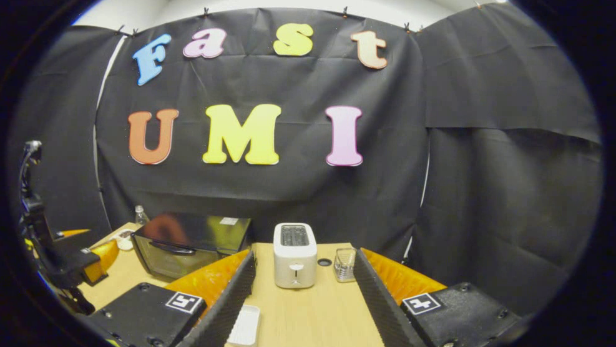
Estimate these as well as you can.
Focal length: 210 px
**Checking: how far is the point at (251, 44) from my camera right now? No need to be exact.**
It's roughly 77 cm from the lens.

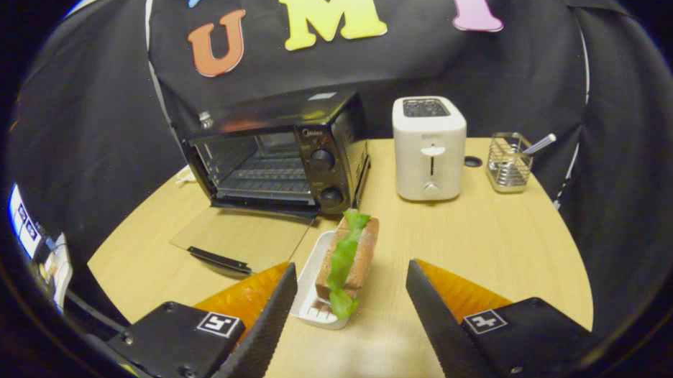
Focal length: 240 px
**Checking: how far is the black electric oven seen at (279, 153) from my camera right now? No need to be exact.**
It's roughly 59 cm from the lens.

